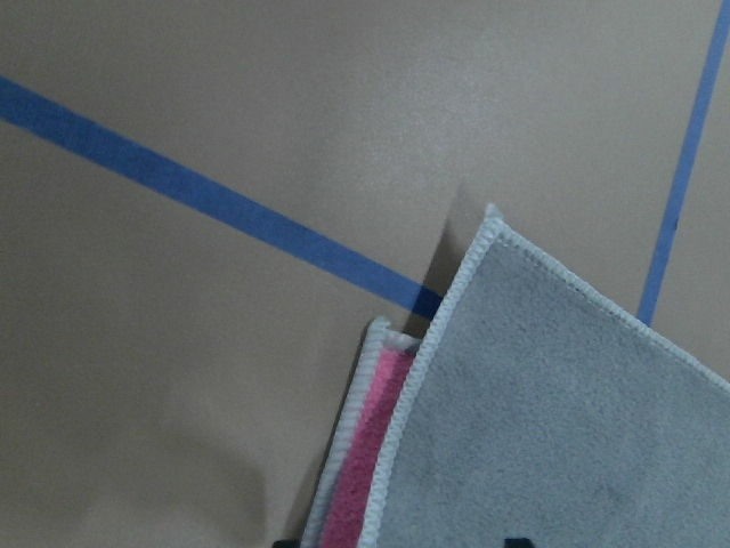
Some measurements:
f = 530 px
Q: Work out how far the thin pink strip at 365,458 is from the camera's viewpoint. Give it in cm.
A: Somewhere near 17.6 cm.
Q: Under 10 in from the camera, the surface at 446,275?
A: yes
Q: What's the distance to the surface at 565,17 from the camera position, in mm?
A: Its depth is about 213 mm.
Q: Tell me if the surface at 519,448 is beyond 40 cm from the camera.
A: no
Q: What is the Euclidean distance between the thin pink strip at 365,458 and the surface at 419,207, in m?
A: Roughly 0.087 m in a straight line.
